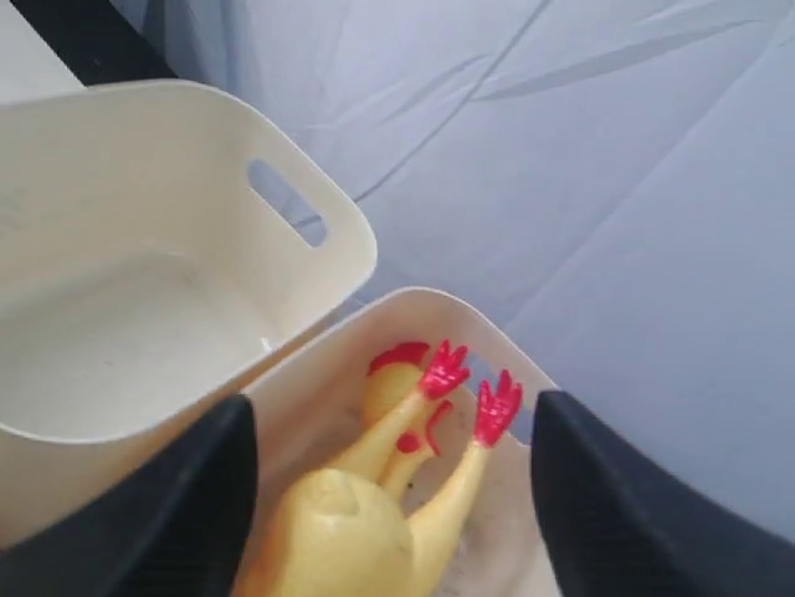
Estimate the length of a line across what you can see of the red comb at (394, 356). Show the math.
Actual size ≈ 3.8 cm
Edge pixels: (372, 361), (427, 351)
Size in pixels = √((427 − 372)² + (361 − 351)²) = 56 px
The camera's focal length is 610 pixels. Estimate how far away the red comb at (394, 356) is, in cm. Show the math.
Distance = focal length × actual size ÷ size in pixels = 610 × 3.8 ÷ 56 = 41.4 cm
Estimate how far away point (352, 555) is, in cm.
28.1
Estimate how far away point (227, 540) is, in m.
0.100
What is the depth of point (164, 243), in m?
0.466
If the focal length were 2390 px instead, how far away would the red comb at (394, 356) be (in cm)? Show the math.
Distance = focal length × actual size ÷ size in pixels = 2390 × 3.8 ÷ 56 = 162.2 cm
